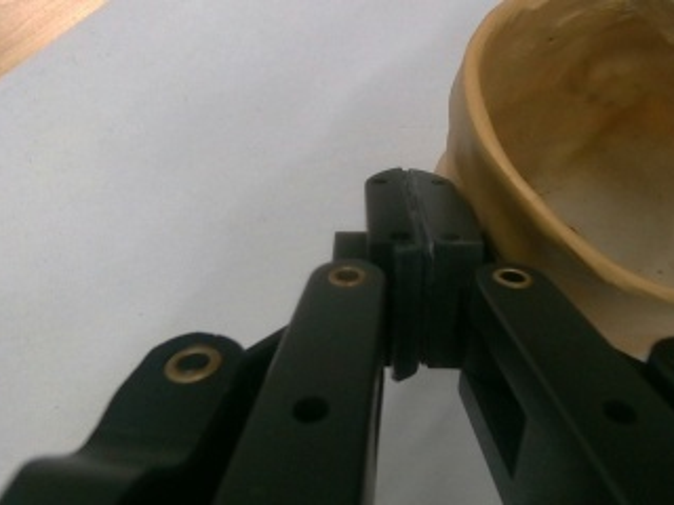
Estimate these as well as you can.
Query: What's the z-distance of the spot at pixel (415, 74) from the camera? Give it in centimeters. Use a full sentence.
Result: The spot at pixel (415, 74) has a depth from the camera of 16.7 cm.
Query: Measured from the camera, is the spot at pixel (342, 108) farther than the spot at pixel (578, 163)? True or false?
Result: True.
Query: Tell me the distance between the spot at pixel (289, 83) and the spot at pixel (262, 207). Give it in centimeters. Use a full sentence.
Result: The 3D distance between the spot at pixel (289, 83) and the spot at pixel (262, 207) comes to 5.1 cm.
Query: Tell me how far into the scene the spot at pixel (262, 207) sits, measured from the camera. Give it in centimeters. Use a full sentence.
Result: In camera coordinates, the spot at pixel (262, 207) has a depth of 15.4 cm.
